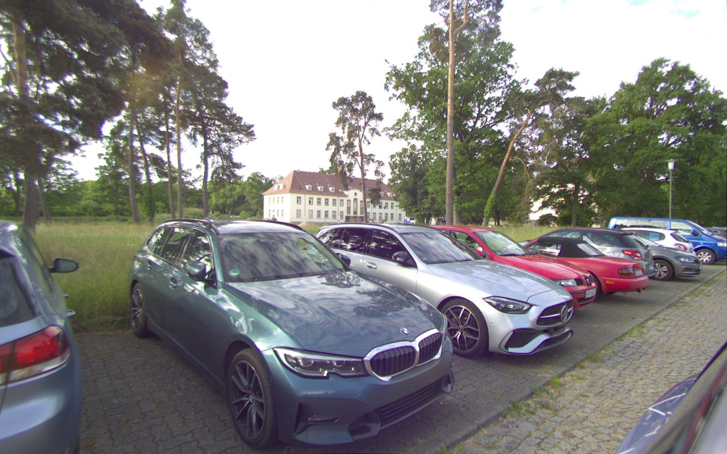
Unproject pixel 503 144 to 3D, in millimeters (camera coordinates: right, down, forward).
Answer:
(21128, -11055, 55042)

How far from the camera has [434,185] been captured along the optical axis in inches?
2008

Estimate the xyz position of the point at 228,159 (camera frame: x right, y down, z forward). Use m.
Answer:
(-16.30, -7.59, 46.90)

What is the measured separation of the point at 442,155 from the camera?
48.6 meters

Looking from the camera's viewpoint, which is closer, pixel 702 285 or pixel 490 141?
pixel 702 285

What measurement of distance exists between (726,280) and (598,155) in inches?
1925

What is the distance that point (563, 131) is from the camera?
52.8 m

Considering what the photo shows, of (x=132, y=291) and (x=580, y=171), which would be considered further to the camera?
(x=580, y=171)

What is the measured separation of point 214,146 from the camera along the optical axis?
46.2 m

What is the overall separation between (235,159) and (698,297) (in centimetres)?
4594

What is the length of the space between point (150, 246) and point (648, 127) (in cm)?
6785

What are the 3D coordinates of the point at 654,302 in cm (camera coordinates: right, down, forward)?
(592, 154, 753)

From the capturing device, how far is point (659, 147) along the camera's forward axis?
2152 inches

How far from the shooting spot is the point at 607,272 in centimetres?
740

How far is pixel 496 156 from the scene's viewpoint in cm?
5093

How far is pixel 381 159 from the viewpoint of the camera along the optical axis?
59.8m

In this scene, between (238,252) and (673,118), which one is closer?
(238,252)

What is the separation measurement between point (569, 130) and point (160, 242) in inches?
2345

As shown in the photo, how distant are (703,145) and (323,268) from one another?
7847 centimetres

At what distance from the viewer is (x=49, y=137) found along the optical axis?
591 centimetres

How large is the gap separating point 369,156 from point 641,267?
2122 inches

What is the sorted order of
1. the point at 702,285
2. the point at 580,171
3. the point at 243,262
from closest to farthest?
the point at 243,262 < the point at 702,285 < the point at 580,171

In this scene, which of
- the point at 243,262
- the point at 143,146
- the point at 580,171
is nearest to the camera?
the point at 243,262
